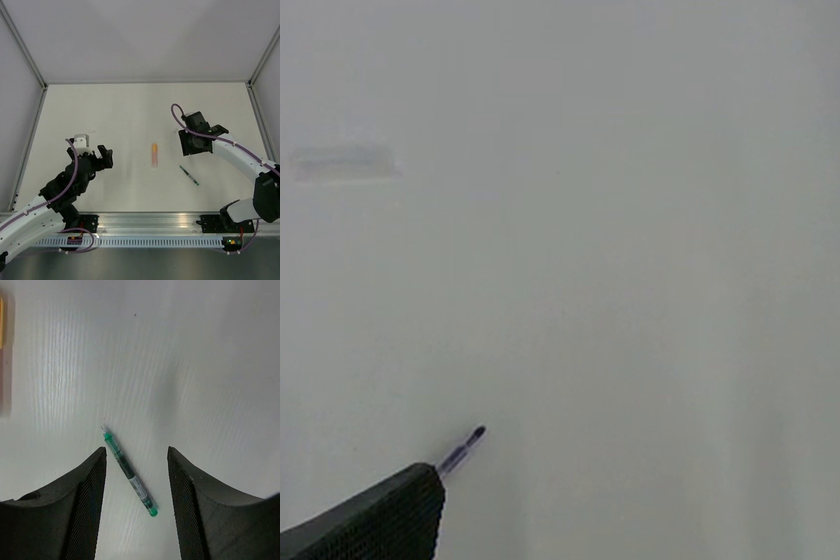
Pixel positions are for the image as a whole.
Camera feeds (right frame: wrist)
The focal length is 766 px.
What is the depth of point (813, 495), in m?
0.344
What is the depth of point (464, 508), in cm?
30.3
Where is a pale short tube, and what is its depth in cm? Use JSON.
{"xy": [344, 162], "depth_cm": 34.6}
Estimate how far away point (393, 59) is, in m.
0.374
